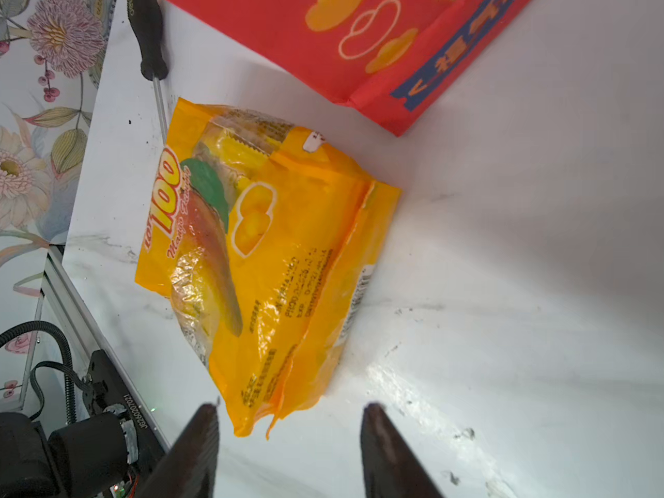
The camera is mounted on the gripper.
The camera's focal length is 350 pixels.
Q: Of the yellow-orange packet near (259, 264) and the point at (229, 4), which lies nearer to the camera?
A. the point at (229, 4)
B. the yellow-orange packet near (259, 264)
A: A
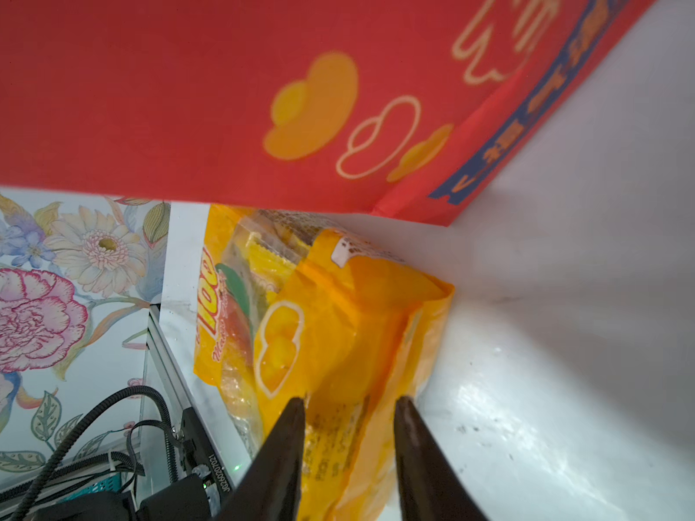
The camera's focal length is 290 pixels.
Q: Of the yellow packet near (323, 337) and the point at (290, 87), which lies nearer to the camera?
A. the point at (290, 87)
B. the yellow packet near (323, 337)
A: A
